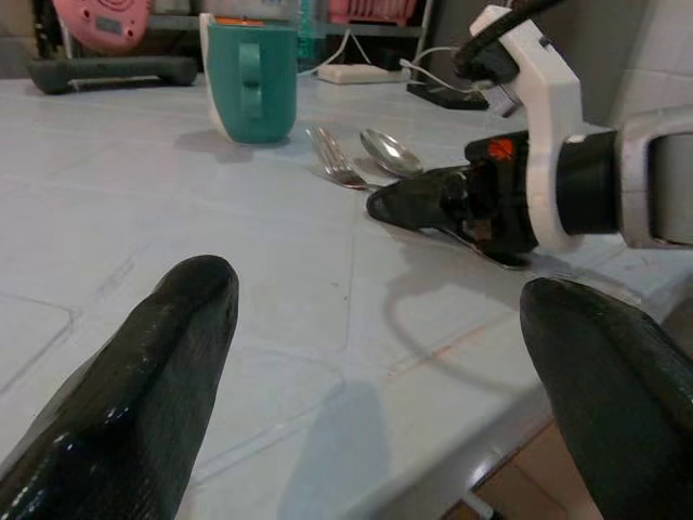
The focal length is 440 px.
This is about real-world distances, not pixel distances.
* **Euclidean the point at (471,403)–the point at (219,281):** 103 mm
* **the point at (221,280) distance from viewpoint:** 90 mm
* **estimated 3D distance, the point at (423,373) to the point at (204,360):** 103 mm
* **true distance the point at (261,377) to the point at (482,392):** 78 mm
